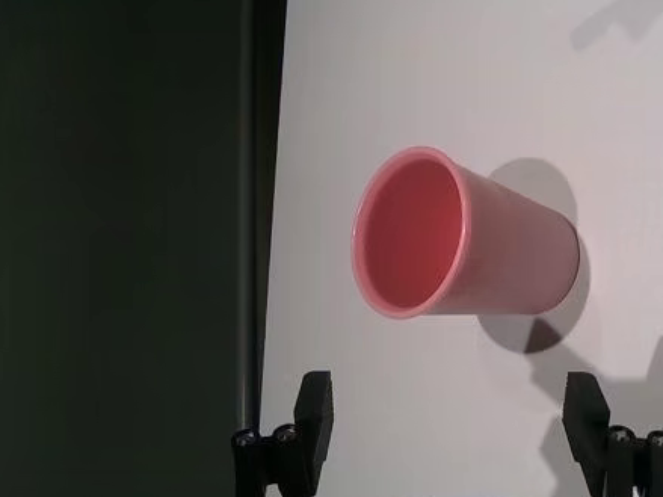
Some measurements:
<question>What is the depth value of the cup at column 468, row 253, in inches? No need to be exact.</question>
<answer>8 inches</answer>
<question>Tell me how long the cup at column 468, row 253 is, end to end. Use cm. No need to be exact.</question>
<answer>10 centimeters</answer>
